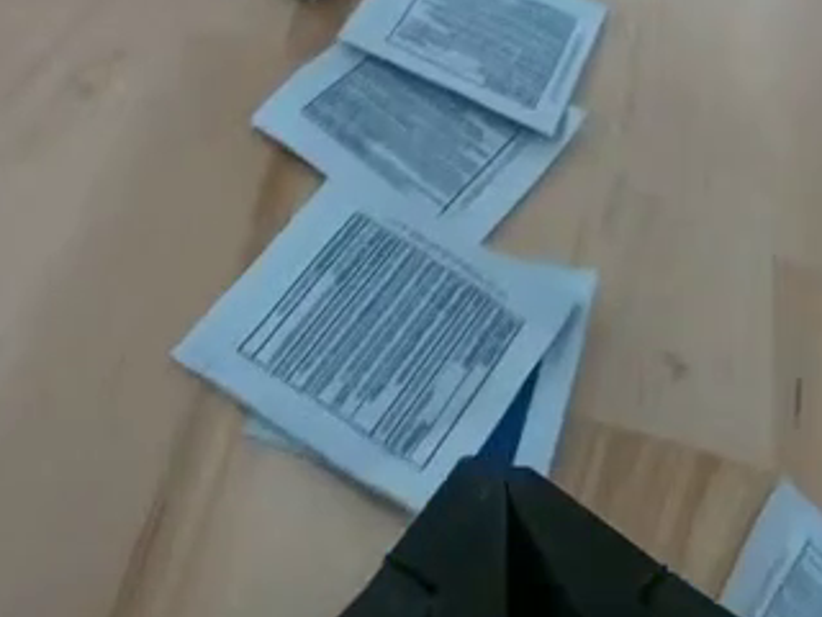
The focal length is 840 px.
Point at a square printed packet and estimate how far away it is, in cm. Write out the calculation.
Position in the image: (389, 335)
Edges: (269, 250), (504, 410)
Size in pixels = √((504 − 269)² + (410 − 250)²) = 284 px
Physical size ≈ 5.0 cm
Depth = focal length × physical size ÷ size in pixels = 840 × 5.0 ÷ 284 = 14.8 cm
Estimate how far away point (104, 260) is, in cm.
14.0
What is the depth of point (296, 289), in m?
0.14
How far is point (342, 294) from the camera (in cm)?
14.5
